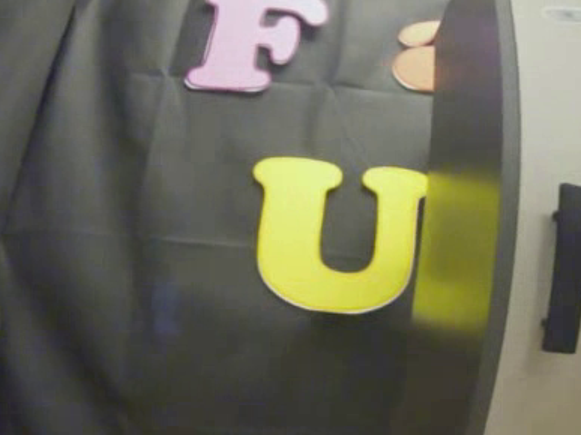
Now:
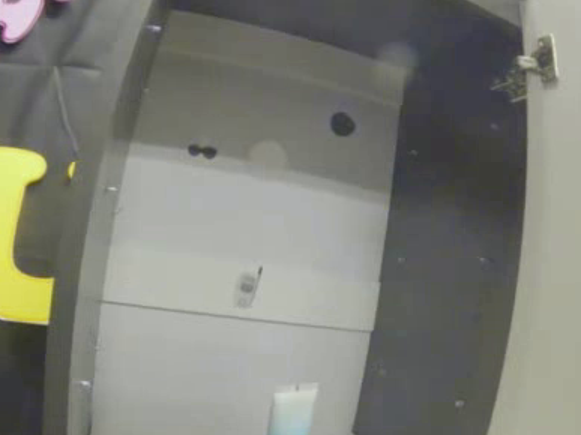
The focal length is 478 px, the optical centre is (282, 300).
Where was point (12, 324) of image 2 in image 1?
[321, 314]
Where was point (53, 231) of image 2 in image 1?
[359, 233]
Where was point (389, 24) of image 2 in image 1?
out of view
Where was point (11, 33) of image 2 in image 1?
[278, 55]
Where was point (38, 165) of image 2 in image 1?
[335, 174]
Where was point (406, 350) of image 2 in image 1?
out of view
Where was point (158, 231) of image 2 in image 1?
hidden
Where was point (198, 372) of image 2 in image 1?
hidden
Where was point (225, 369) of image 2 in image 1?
hidden
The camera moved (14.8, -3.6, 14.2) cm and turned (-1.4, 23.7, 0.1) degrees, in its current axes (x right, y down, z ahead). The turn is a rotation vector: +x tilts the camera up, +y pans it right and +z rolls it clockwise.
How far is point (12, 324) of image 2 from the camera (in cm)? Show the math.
In image 1: (321, 314)
Lens distortion: too large to triangulate
Depth ≈ 66.5 cm
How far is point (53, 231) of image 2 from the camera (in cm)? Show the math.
In image 1: (359, 233)
Lens distortion: too large to triangulate
Depth ≈ 69.9 cm
